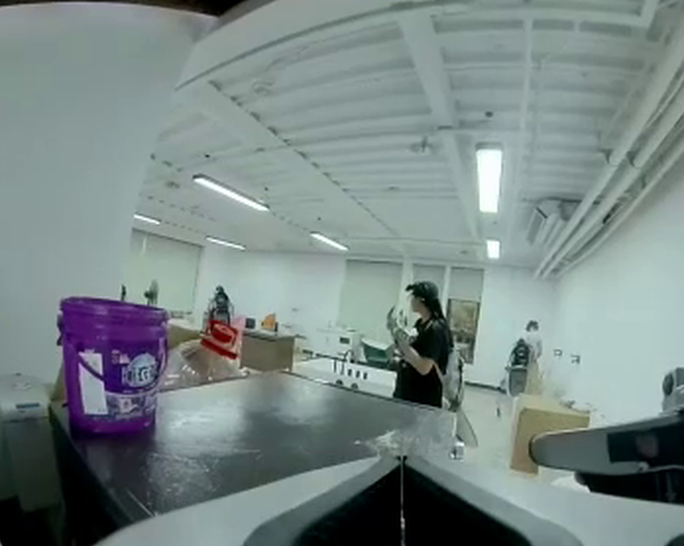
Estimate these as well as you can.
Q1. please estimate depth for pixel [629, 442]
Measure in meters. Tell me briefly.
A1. The range from the camera to pixel [629, 442] is 0.105m.

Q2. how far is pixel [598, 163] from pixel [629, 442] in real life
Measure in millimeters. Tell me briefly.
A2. Pixel [629, 442] and pixel [598, 163] sit about 3075mm from each other.

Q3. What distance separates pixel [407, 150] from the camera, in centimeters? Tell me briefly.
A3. In camera coordinates, pixel [407, 150] has a depth of 278.7cm.

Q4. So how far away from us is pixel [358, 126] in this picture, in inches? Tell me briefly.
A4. From the lens, pixel [358, 126] is about 100.7in away.

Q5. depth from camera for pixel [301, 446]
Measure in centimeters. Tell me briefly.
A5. The distance from the camera to pixel [301, 446] is 39.3cm.

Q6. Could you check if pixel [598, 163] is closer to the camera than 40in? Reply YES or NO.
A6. NO

